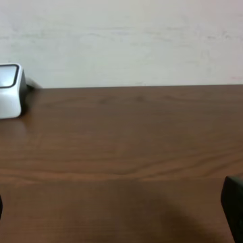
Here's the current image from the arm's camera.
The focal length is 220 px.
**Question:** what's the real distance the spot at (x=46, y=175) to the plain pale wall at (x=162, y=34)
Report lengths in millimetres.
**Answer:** approx 436 mm

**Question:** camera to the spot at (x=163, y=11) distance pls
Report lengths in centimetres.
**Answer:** Somewhere near 52.9 cm.

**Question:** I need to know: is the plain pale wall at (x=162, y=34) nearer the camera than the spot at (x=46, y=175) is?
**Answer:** No.

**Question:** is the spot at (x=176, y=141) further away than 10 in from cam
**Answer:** Yes.

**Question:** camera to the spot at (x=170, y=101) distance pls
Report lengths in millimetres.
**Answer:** It's 547 mm away.

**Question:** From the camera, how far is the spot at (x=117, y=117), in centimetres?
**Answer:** Close to 47.5 cm.

